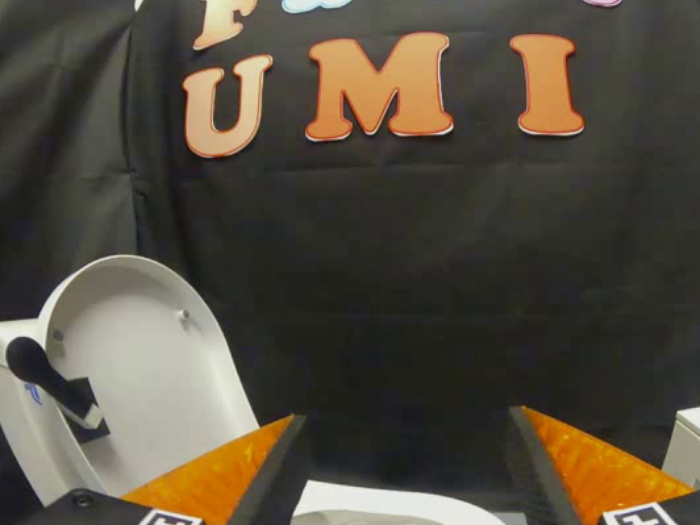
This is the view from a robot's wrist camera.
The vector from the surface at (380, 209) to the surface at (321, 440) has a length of 2.9 ft.
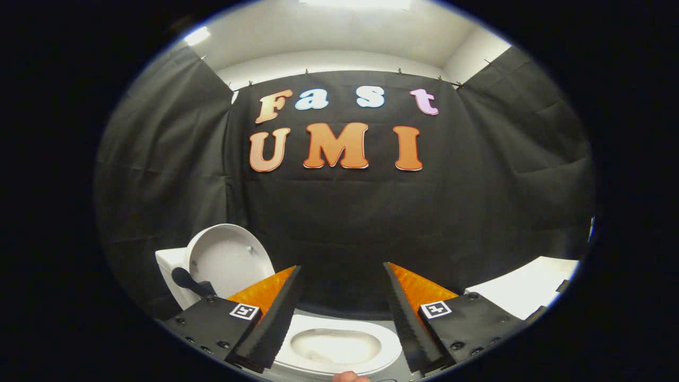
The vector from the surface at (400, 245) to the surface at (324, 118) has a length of 3.7 ft.
